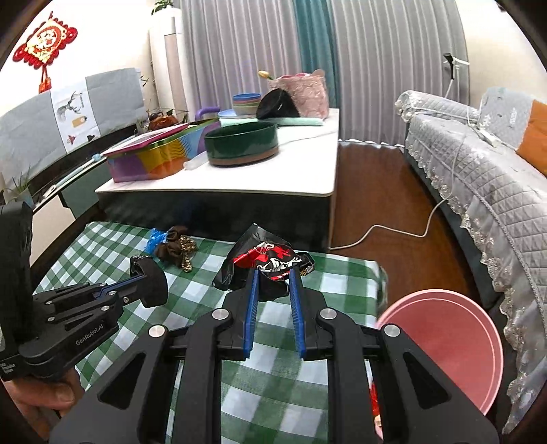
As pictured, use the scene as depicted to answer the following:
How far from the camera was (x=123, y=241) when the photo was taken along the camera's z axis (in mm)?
381

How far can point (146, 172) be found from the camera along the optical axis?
36.5 cm

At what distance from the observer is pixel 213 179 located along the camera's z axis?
32.1 cm

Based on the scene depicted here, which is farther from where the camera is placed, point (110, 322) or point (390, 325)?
point (110, 322)

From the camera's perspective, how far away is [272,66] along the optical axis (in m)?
1.627

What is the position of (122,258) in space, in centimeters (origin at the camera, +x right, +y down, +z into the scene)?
(-30.2, 6.8, 33.7)

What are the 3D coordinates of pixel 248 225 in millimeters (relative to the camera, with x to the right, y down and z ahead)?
(-37, 2, 311)

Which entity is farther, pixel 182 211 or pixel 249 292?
pixel 182 211

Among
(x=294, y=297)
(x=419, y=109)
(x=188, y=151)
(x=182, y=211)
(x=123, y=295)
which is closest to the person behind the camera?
(x=294, y=297)

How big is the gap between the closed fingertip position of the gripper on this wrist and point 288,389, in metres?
0.126

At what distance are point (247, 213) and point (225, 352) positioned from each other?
24.4 cm

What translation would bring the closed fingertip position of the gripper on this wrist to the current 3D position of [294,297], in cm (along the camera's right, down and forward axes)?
(0.9, -0.2, -3.6)

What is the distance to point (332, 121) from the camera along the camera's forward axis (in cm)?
70.7

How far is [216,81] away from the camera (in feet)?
6.045

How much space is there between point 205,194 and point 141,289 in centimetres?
17.7

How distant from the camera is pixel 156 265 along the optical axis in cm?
19.2

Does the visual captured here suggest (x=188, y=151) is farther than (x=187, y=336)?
Yes

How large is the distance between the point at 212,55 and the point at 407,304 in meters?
2.537

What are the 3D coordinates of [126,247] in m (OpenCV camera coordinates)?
(-0.309, 0.048, 0.363)

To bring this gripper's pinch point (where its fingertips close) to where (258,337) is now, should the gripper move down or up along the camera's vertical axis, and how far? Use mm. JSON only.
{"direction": "down", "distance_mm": 89}

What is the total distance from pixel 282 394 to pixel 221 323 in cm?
15.1

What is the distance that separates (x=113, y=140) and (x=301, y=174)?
1.664 metres

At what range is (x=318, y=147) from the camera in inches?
16.26

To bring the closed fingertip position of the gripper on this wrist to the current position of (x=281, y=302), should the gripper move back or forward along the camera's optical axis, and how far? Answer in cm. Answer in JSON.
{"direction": "forward", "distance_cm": 11.4}

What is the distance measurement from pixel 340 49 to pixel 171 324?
2.187 m

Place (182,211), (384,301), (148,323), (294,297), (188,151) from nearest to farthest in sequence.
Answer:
1. (294,297)
2. (148,323)
3. (384,301)
4. (182,211)
5. (188,151)

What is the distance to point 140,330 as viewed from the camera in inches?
8.40
